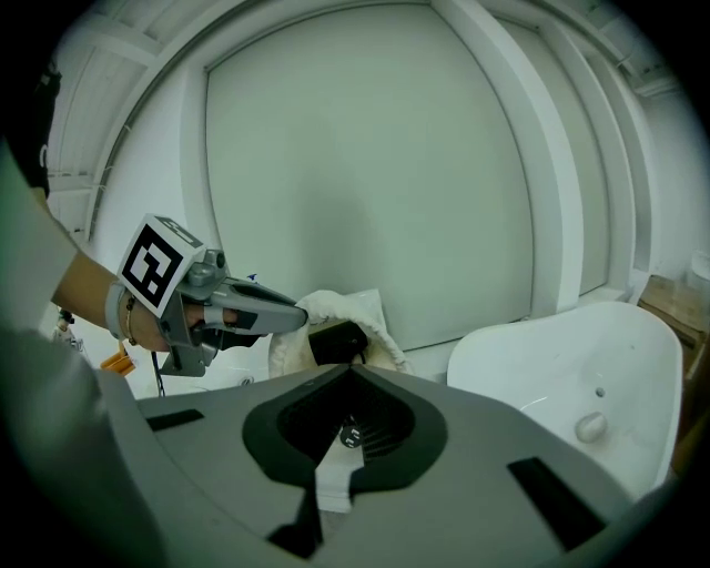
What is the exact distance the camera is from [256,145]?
1.943ft

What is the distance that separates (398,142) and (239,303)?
0.760m

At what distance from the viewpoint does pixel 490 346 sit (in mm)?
464

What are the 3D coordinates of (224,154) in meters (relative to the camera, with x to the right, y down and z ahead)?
(-0.680, -0.665, 0.613)

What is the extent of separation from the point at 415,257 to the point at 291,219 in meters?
0.553

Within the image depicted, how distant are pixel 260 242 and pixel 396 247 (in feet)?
2.039

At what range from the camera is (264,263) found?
2.445 ft

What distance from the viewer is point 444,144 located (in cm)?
52.2

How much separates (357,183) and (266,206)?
0.417 meters

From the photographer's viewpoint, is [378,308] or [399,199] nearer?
[378,308]

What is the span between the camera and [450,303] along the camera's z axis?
2.293 feet

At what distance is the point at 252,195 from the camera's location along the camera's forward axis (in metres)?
0.662

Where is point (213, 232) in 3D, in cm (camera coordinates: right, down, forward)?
(-76.3, -26.8, 72.7)

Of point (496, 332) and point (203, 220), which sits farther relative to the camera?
point (203, 220)

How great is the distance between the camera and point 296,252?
0.712m

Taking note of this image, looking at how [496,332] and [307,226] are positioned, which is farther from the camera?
[307,226]

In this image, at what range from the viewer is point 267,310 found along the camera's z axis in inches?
6.36

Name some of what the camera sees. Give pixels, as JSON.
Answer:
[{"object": "black hair dryer", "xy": [336, 342]}]
